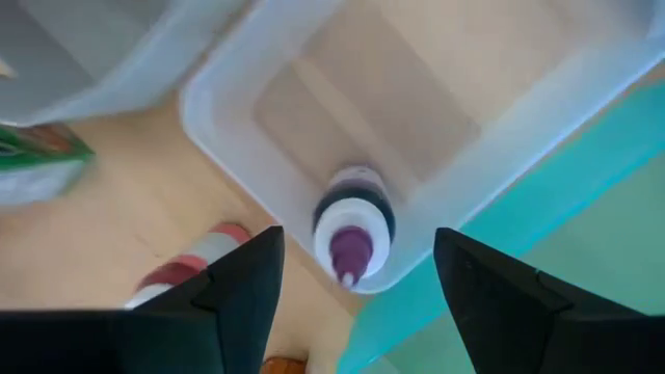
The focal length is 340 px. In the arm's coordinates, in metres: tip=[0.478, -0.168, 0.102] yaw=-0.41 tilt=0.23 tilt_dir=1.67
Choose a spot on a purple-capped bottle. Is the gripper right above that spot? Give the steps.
Purple-capped bottle: pixel (353, 237)
Where the gripper would land: (363, 238)
Offset right in the image ≈ -0.003 m
Offset up in the image ≈ 0.000 m
Image right, in the arm's axes = (cos(yaw), sin(yaw)) = (cos(-0.41), sin(-0.41)) = (0.917, -0.399)
Image up, in the arm's axes = (-sin(yaw), cos(yaw)) = (0.399, 0.917)
Move = offset right * image right + offset up * image up = -0.003 * (0.917, -0.399) + 0.000 * (0.399, 0.917) = (-0.003, 0.001) m
Goal = tip + move = (0.478, -0.168) + (-0.003, 0.001) = (0.475, -0.167) m
Distance to move = sqrt((-0.003)^2 + 0.001^2) = 0.003 m
Lined up (within 0.02 m)? 0.003 < 0.02, so yes
